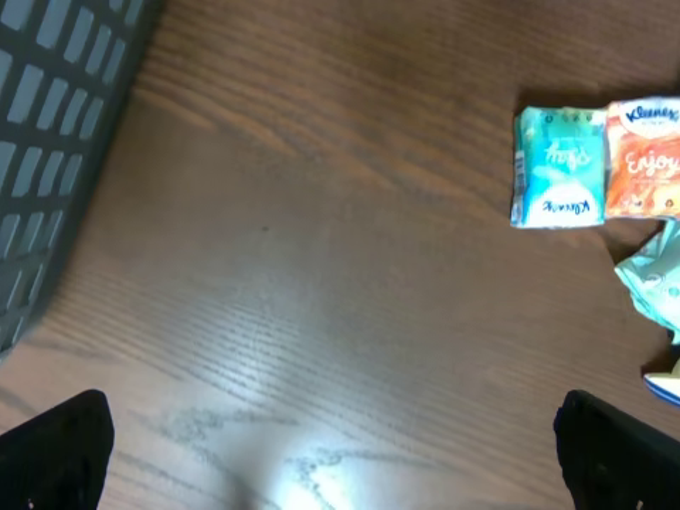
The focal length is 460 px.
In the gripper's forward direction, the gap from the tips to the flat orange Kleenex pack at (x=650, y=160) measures 20.5 centimeters.
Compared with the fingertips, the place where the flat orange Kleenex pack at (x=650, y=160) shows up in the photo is higher.
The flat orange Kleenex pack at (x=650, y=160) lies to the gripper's right.
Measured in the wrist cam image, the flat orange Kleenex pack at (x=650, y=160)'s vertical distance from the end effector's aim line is 0.2 centimeters up.
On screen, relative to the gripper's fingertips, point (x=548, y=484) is lower.
